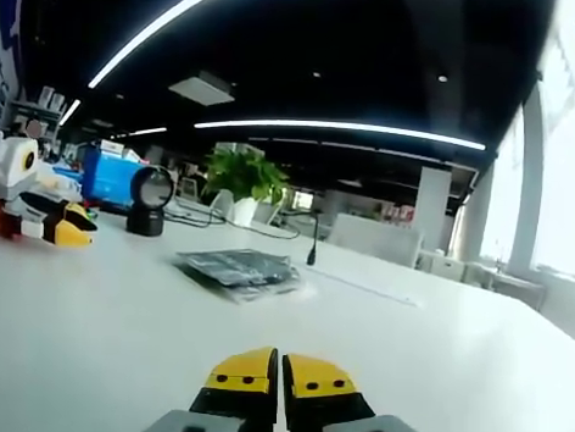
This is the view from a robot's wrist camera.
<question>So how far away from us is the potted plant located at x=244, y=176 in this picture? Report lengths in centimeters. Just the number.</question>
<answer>97.7</answer>
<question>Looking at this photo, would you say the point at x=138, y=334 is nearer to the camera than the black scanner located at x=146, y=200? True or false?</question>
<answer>true</answer>
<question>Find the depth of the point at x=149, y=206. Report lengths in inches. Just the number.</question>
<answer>17.8</answer>
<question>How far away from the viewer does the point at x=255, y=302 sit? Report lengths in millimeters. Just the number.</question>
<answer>291</answer>
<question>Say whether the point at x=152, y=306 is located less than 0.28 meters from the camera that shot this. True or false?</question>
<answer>true</answer>
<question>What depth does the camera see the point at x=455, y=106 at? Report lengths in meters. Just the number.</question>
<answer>2.593</answer>
